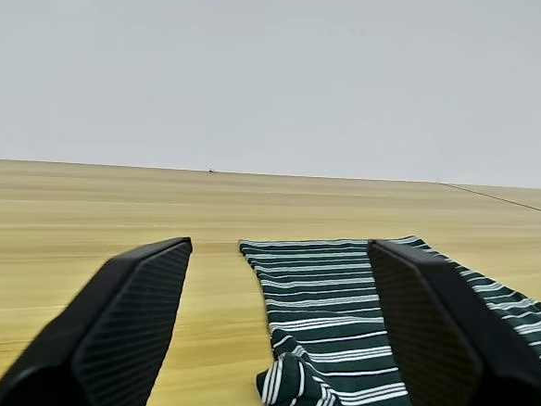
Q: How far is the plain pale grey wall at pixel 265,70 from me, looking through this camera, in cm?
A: 67.4 centimetres
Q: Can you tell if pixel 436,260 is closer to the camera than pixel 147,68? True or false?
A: true
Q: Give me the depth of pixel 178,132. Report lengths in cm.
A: 68.8 centimetres
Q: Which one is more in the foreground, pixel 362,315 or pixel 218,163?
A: pixel 362,315
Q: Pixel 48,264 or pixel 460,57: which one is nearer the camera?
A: pixel 48,264
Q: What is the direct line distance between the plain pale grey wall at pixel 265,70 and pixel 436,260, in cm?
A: 68.8 centimetres
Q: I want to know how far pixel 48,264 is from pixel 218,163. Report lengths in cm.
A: 47.9 centimetres
